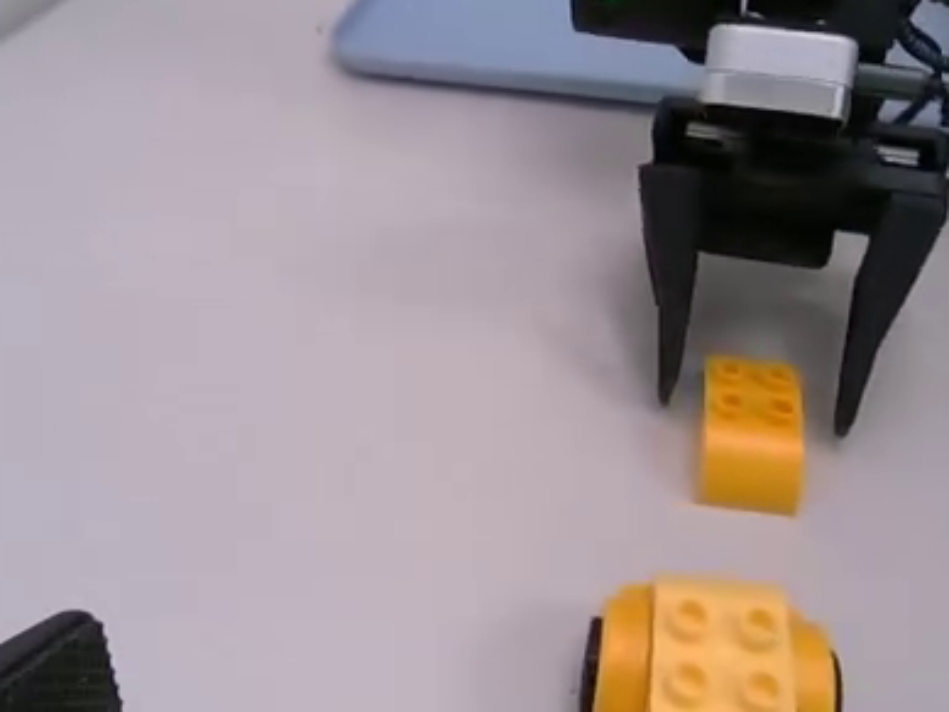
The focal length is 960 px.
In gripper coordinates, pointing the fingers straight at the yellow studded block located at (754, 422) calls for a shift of 6cm right and 9cm down.
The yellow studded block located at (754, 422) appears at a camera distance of 30cm.
